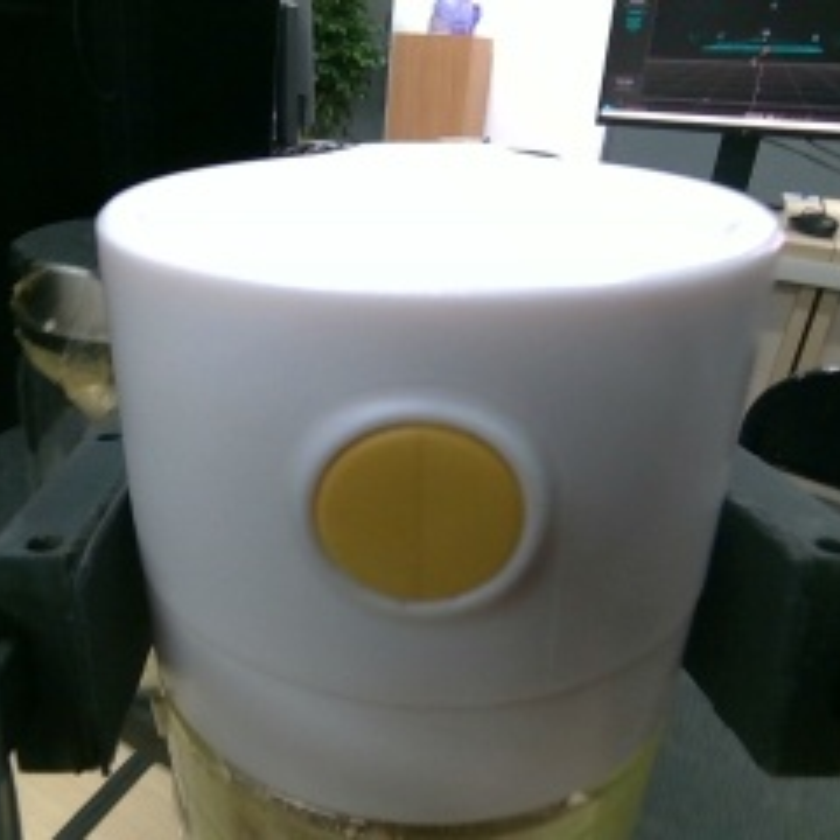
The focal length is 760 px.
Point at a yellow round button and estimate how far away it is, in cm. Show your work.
Location: (421, 512)
Edges: (316, 512), (523, 512)
Size in pixels = 523 − 316 = 207 px
True size ≈ 1.5 cm
Distance from the camera = focal length × true size ÷ size in pixels = 760 × 1.5 ÷ 207 = 5.5 cm
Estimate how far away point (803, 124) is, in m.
1.49
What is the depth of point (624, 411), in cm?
5.5
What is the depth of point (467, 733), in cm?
6.5
